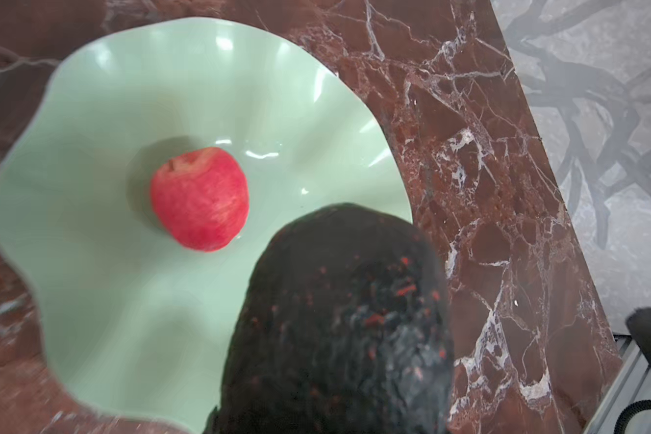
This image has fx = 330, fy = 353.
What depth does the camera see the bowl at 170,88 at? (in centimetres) I'd estimate 19.4 cm.
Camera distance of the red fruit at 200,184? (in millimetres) Its depth is about 184 mm.
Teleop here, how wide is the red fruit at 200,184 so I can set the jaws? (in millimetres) It measures about 53 mm.
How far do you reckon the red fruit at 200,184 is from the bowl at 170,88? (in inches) Straight line: 2.3 in.
